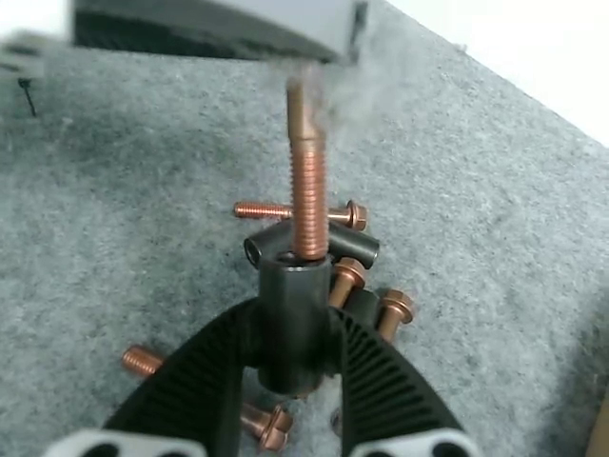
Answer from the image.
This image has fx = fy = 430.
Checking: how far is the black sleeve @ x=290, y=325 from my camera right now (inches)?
4.2 in
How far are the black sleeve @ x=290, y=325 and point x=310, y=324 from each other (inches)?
0.2 in
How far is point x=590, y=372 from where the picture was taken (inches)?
9.0 in
